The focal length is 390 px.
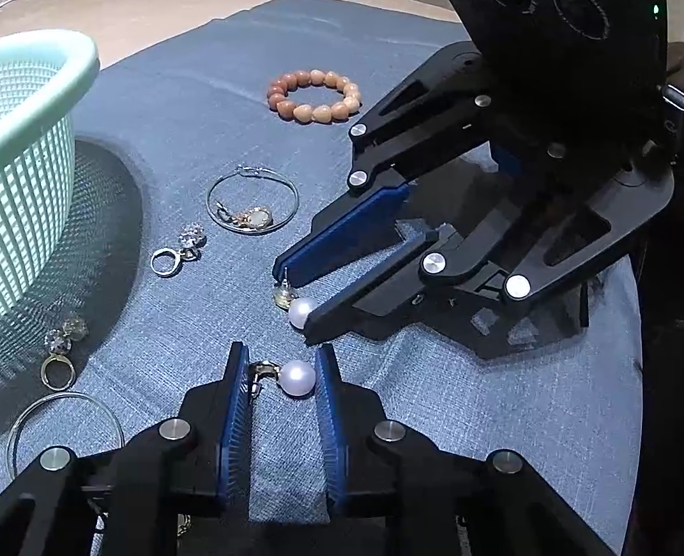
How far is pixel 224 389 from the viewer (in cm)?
9.3

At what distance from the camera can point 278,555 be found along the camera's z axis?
3.30 inches

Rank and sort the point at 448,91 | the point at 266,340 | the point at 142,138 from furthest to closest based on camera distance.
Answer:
the point at 142,138, the point at 448,91, the point at 266,340

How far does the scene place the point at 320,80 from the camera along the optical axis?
0.266 meters

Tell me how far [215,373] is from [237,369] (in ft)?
0.057

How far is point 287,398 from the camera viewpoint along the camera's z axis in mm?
114

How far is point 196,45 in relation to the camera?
0.298m

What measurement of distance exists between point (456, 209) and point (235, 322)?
4.79 inches

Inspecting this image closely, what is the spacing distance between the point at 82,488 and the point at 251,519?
0.047m

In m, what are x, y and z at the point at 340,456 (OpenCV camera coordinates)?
(0.001, 0.037, 0.076)

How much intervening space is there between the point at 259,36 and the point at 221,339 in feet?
1.069

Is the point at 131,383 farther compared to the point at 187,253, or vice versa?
the point at 187,253

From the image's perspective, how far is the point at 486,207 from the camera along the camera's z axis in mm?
195

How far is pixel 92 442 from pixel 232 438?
52 mm

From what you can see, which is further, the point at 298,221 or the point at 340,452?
the point at 298,221

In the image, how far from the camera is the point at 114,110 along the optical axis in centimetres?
21.2

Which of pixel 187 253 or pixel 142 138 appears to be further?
pixel 142 138

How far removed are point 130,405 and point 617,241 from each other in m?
0.155

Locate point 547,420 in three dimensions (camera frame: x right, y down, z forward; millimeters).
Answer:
(78, 53, 126)

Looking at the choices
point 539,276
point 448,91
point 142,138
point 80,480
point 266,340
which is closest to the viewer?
point 80,480

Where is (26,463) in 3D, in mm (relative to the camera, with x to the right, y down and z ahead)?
(-91, 58, 80)

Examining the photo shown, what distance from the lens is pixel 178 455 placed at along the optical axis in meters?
0.068

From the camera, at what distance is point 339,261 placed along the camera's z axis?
0.155 metres
